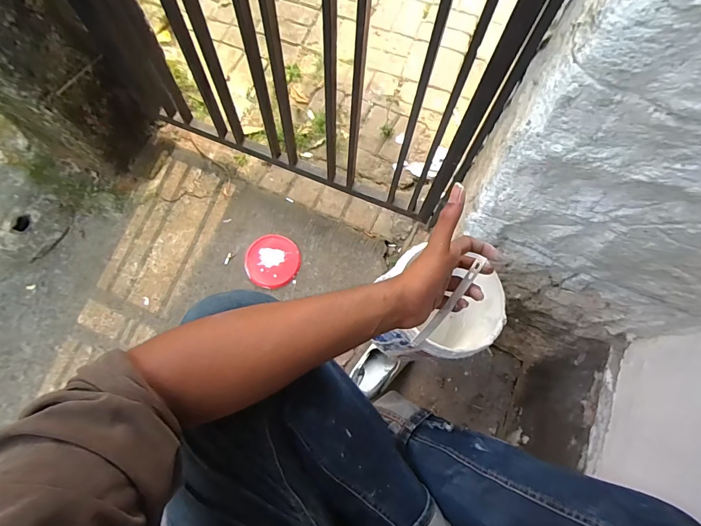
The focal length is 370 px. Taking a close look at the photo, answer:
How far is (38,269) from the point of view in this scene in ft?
4.033

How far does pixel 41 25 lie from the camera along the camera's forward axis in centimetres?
91.5

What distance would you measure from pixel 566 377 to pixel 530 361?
223 mm

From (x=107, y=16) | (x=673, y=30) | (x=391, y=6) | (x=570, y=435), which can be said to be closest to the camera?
(x=673, y=30)

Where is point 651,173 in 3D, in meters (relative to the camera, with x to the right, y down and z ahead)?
(0.325, -0.096, 0.411)

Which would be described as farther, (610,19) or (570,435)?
(570,435)

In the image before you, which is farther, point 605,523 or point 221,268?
point 221,268

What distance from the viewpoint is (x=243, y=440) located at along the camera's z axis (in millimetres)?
435

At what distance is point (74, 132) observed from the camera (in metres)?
1.114

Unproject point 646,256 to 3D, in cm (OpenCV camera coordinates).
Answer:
(40.7, -0.8, 52.1)

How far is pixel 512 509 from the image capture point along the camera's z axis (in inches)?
17.21

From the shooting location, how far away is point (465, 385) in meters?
1.133

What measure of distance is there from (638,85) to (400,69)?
4.357 feet

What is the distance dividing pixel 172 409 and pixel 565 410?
85.3 cm

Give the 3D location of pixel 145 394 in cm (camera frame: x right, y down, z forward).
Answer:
(-16.9, 10.8, 29.4)

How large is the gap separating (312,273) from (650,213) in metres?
0.919

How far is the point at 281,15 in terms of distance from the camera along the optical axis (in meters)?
1.532

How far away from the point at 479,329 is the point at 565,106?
351 millimetres

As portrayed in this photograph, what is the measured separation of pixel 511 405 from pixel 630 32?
1.025 m

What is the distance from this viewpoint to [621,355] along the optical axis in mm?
776

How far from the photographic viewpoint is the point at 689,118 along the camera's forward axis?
0.353 m

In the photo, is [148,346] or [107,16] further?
[107,16]

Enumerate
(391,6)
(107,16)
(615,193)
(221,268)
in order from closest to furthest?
1. (615,193)
2. (107,16)
3. (221,268)
4. (391,6)
